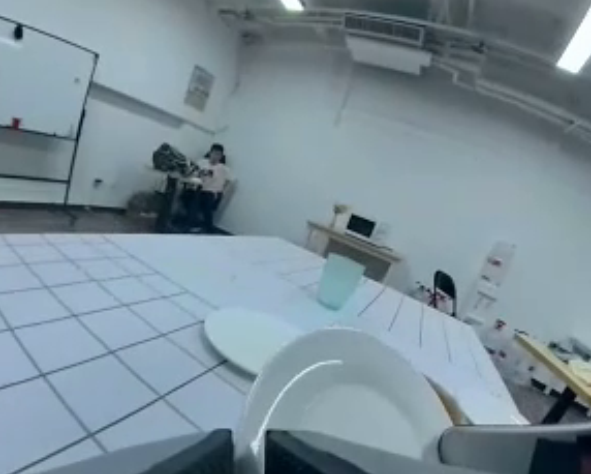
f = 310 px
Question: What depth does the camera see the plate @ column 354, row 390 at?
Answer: The plate @ column 354, row 390 sits about 0.15 m away.

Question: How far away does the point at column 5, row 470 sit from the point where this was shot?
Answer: 0.10 m.

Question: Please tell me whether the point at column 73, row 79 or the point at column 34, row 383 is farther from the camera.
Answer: The point at column 73, row 79 is the more distant one.

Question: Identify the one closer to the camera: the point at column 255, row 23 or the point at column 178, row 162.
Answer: Going with the point at column 178, row 162.

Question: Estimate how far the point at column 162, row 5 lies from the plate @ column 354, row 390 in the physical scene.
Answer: They're about 4.28 m apart.

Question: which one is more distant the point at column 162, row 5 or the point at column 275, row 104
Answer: The point at column 275, row 104, it's more distant.

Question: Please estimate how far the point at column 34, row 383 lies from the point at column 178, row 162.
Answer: I'd say 3.34 m.

